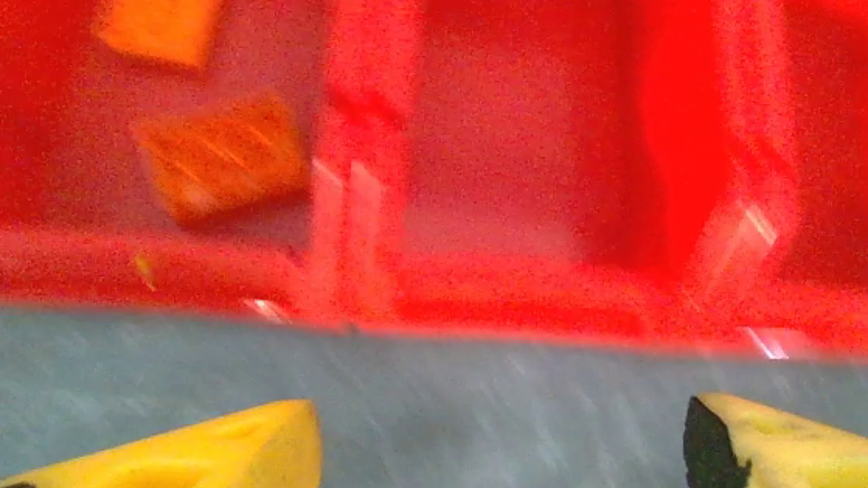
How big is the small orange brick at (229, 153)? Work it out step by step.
Actual span ≈ 5.0 cm
Opposite edges: (151, 177), (296, 133)
Span in the image = √((296 − 151)² + (177 − 133)²) = 152 px
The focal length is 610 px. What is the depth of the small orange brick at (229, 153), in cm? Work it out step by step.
Depth = focal length × actual span / span in the image = 610 × 5.0 / 152 = 20.1 cm
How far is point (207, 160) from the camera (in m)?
0.210
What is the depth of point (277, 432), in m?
0.080
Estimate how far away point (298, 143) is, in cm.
23.7
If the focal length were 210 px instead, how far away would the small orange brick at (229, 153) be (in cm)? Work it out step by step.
Depth = focal length × actual span / span in the image = 210 × 5.0 / 152 = 6.9 cm
